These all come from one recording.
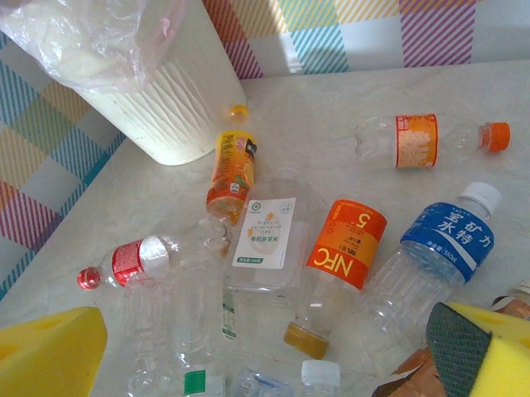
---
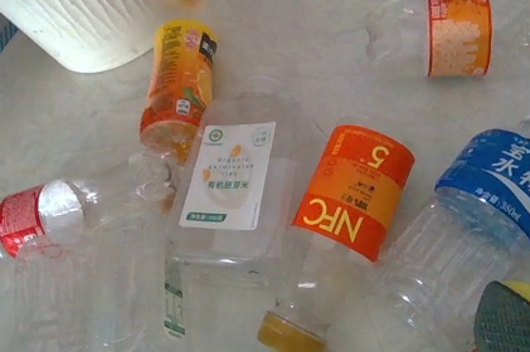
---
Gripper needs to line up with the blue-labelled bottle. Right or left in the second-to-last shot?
right
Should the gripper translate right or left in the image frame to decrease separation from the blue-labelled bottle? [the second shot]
right
